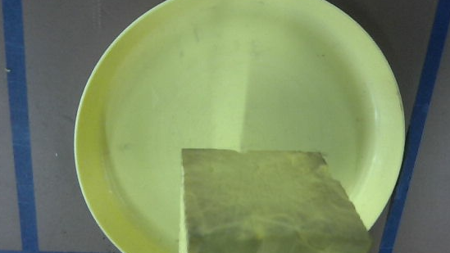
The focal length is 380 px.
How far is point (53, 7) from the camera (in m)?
0.20
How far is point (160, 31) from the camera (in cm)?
20.1
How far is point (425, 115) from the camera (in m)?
0.24
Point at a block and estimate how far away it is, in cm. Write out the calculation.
Pixel: (266, 232)
Endpoints: (186, 239), (370, 239)
Apparent size = 370 − 186 = 184 px
Actual size ≈ 5.7 cm
Distance = focal length × actual size / apparent size = 380 × 5.7 / 184 = 11.8 cm
